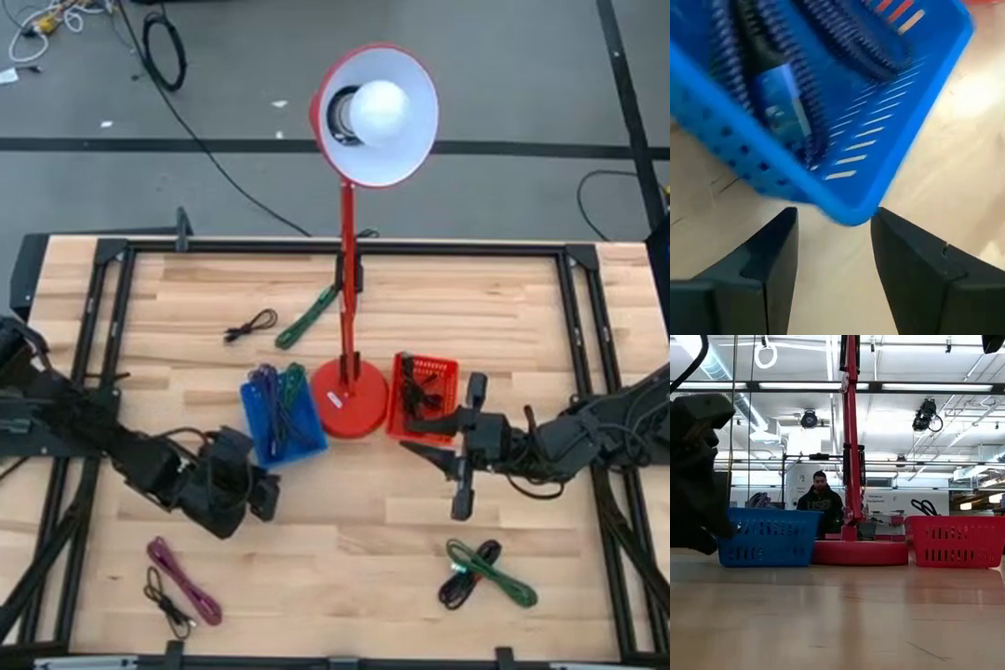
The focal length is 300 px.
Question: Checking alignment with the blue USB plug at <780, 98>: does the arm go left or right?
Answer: Left.

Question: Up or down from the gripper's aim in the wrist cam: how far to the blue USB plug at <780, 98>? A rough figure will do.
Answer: Up by 44mm.

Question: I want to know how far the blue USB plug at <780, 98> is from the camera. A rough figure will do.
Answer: 94mm.

